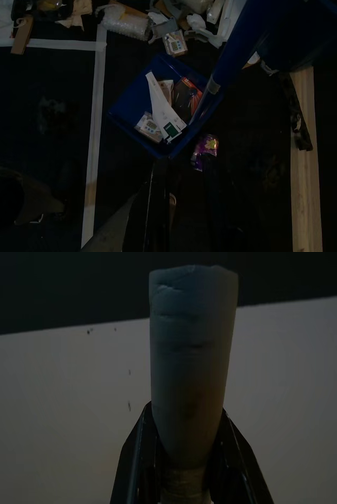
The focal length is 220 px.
camera-to-pale wood strip at column 305, row 158 distance ... 554mm
distance from point column 122, row 77 to the pale wood strip at column 305, row 158 ... 515mm
point column 122, row 77 depth from viewpoint ... 587mm
